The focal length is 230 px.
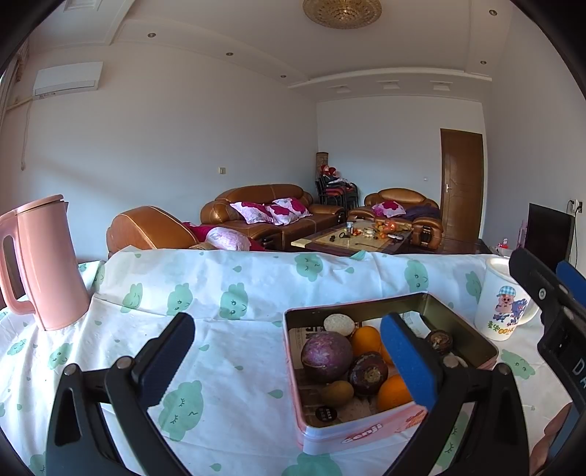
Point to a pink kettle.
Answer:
[48,264]

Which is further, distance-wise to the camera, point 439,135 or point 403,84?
point 439,135

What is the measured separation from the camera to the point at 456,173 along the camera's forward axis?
307.5cm

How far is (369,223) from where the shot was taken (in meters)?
2.36

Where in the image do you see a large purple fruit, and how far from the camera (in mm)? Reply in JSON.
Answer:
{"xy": [326, 354], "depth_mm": 173}

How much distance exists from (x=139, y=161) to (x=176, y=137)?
0.54m

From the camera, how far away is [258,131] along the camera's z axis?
3.12 metres

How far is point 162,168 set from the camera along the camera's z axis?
2104 mm

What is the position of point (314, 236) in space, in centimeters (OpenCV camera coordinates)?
(24.7, -12.1, 195.1)

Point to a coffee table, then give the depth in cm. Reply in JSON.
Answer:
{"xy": [352, 238], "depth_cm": 183.2}

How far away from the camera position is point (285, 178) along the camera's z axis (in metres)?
3.76

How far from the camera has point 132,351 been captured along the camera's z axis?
0.21 metres

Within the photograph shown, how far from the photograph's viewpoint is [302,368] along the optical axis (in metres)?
0.21

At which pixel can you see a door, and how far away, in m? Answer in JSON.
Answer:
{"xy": [462, 183], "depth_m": 3.057}

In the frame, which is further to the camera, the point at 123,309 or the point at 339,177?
the point at 339,177

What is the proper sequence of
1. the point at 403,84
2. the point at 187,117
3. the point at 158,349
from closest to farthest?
1. the point at 158,349
2. the point at 187,117
3. the point at 403,84

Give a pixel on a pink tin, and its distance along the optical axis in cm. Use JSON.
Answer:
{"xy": [361, 436], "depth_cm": 11.0}

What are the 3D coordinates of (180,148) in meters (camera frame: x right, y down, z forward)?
(-1.235, -1.197, 2.214)

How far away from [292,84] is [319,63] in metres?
0.88

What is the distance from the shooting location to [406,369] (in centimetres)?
7.4

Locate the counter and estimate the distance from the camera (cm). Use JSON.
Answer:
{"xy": [227, 352], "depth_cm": 23.3}

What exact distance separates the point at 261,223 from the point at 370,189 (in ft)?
8.99

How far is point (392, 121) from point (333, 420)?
4700mm
